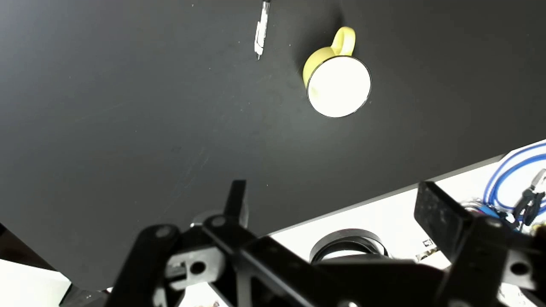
Prompt: From where the camera sits, does point column 446, row 212 lie nearer than point column 447, row 44? (Y/N)
Response: Y.

Prompt: Depth reading at point column 279, row 78?
Response: 536 millimeters.

Prompt: Of the two, point column 27, row 67 and point column 428, row 118, which is closest to the camera?
Response: Point column 27, row 67.

